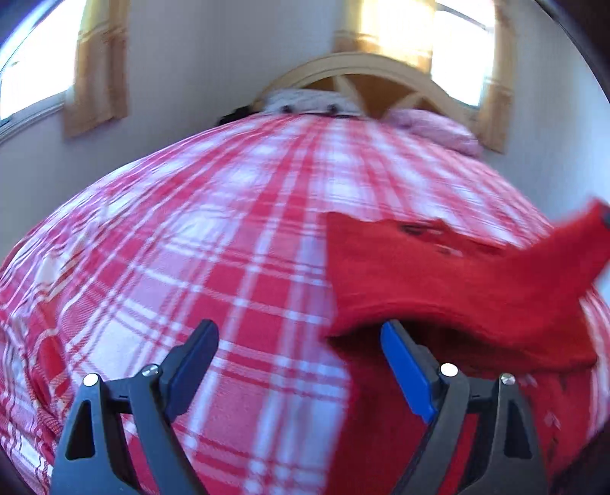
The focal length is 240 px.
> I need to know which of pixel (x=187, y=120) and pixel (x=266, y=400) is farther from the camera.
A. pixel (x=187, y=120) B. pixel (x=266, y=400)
A
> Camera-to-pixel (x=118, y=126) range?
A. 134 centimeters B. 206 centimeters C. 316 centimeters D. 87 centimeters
D
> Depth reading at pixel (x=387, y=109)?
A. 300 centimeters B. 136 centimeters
B
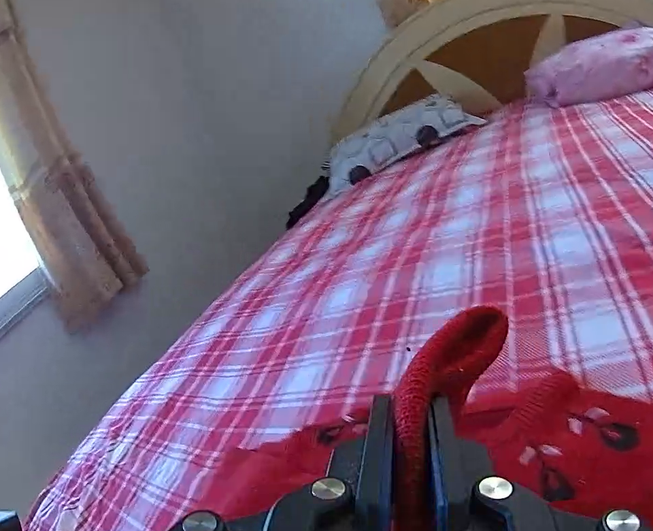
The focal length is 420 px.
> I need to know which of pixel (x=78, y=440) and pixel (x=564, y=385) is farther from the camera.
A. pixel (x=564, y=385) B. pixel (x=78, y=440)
B
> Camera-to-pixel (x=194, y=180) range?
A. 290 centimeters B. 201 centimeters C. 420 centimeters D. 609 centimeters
B
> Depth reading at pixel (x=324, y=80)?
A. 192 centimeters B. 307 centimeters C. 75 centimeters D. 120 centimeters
A
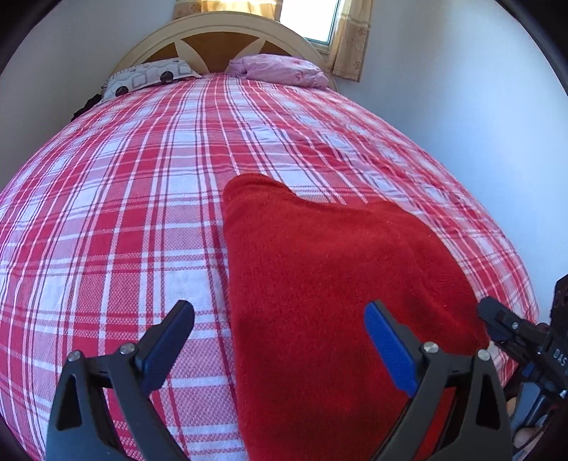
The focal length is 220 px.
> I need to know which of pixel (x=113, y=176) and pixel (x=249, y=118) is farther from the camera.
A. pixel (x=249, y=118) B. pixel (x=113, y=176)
A
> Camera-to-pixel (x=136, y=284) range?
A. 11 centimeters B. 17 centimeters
B
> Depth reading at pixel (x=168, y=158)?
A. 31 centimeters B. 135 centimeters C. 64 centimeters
A
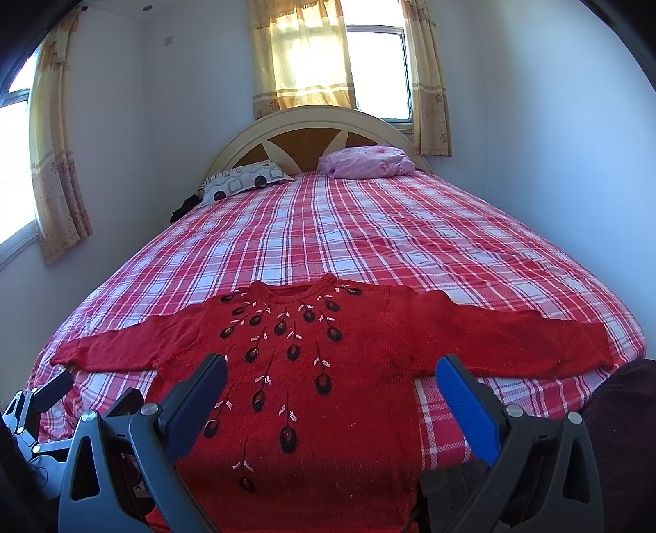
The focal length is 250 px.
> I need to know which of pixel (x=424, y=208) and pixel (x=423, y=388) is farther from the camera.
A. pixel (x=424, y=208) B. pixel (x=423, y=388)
A
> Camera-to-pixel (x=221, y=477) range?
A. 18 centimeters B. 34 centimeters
A
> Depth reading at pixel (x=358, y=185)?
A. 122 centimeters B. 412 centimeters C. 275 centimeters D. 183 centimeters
A
